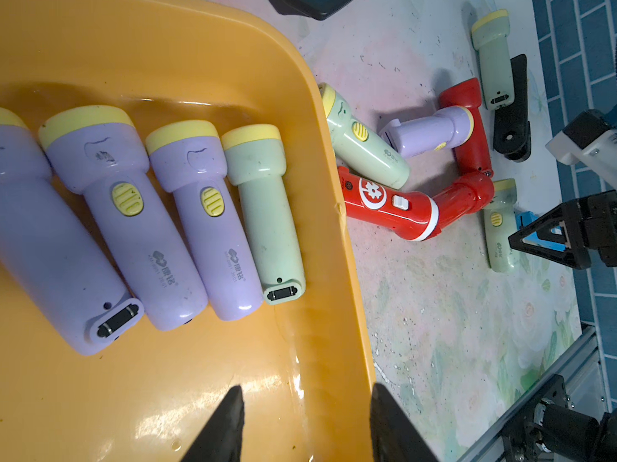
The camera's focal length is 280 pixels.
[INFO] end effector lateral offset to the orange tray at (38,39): 13.6 cm to the left
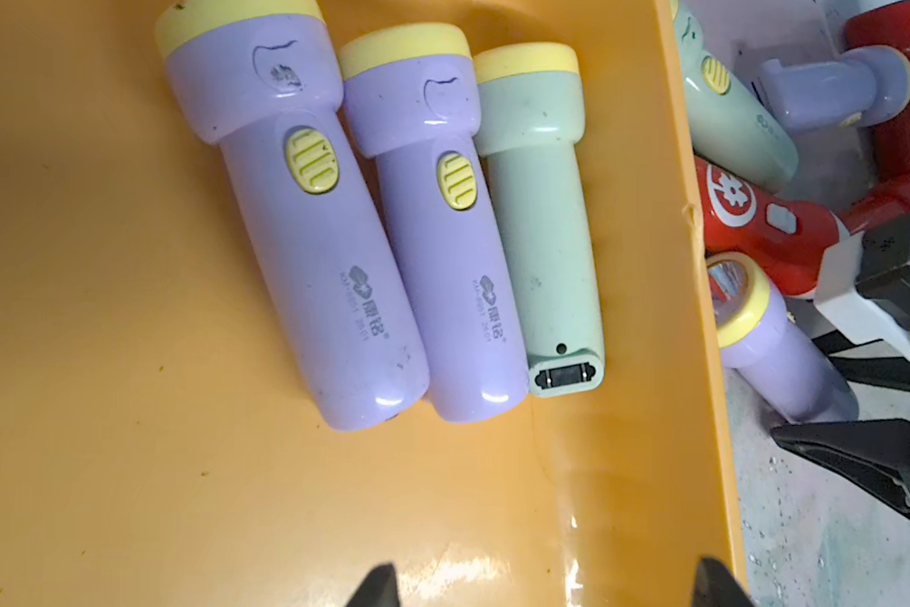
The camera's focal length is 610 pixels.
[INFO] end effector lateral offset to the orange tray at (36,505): 13.5 cm to the left
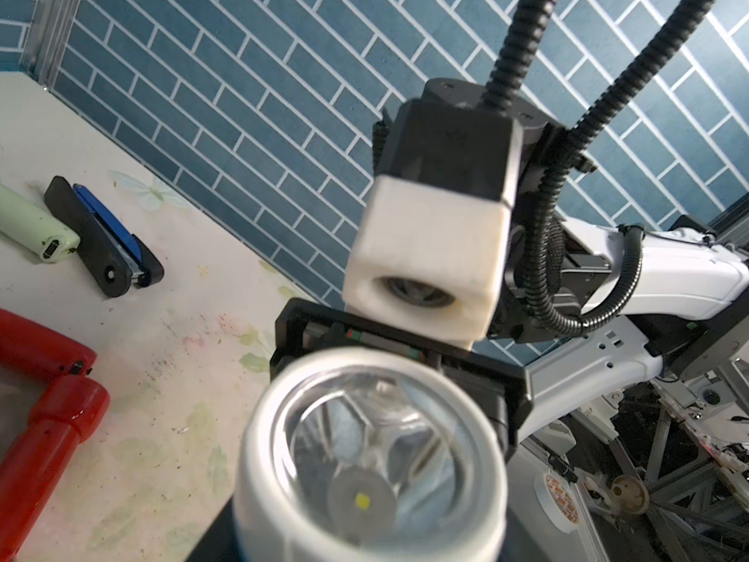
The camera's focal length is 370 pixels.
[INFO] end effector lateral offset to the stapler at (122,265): 25.6 cm to the left
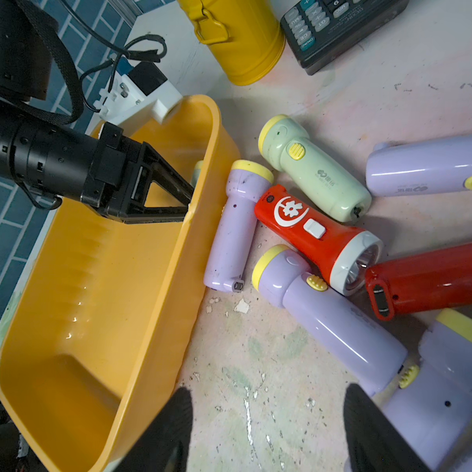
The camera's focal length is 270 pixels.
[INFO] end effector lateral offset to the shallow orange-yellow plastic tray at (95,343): 22.3 cm to the left
